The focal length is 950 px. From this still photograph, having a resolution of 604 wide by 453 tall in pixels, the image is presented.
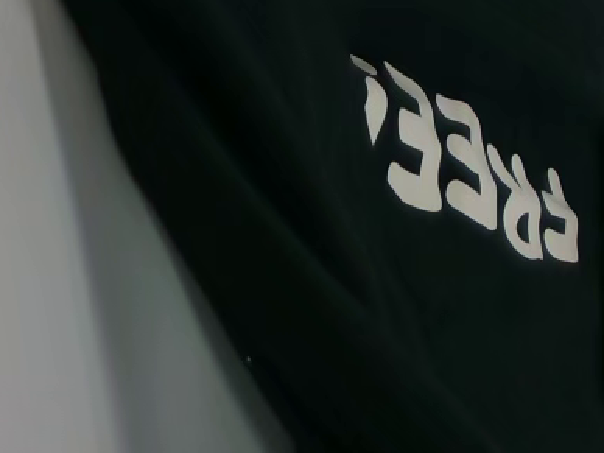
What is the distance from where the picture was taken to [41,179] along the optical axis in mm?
218

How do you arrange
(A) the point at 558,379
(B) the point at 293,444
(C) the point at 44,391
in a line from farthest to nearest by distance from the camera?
(A) the point at 558,379, (B) the point at 293,444, (C) the point at 44,391

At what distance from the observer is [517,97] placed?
0.416 meters

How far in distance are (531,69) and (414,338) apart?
0.602 ft

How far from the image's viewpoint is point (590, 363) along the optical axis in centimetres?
38.8

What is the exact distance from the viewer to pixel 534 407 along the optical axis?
13.45 inches

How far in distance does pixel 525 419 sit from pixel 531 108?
0.153 metres

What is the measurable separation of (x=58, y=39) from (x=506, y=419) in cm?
19.4

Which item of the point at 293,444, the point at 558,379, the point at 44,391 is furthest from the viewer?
the point at 558,379

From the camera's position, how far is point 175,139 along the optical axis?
23.4 centimetres

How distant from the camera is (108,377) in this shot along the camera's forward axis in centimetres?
21.2

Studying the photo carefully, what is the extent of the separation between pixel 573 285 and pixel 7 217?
26.2cm

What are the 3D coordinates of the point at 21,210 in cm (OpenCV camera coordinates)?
(-6.1, -0.3, 21.1)

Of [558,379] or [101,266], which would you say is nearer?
[101,266]

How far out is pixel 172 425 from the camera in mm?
221

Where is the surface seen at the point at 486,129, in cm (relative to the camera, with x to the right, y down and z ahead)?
(7.6, -4.0, 38.7)

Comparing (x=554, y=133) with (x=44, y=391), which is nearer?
(x=44, y=391)

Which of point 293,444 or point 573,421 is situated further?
point 573,421

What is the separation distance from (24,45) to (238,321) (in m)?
0.082

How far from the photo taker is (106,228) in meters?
0.227

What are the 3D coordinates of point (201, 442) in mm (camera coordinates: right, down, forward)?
(-24, 51, 226)

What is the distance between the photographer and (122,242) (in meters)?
0.229

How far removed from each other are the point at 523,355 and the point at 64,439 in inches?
7.81
